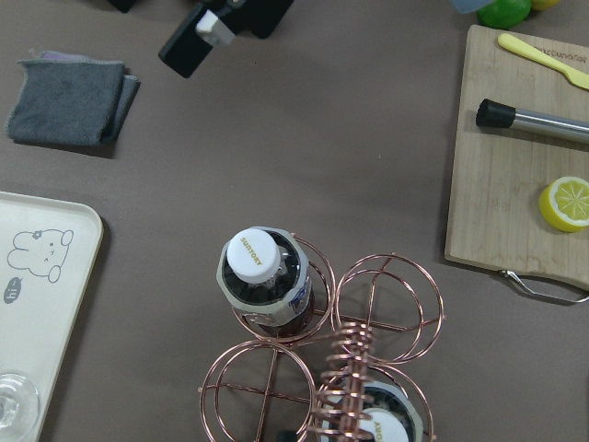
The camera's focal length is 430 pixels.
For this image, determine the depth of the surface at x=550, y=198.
Around 47.0 centimetres.
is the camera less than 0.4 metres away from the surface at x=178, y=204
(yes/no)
No.
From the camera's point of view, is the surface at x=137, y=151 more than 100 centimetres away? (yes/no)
No.
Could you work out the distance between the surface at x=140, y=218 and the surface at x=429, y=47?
Around 43.1 centimetres.
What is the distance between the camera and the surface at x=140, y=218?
Around 48.3 centimetres.
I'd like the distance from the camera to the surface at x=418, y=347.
Around 44.4 centimetres.
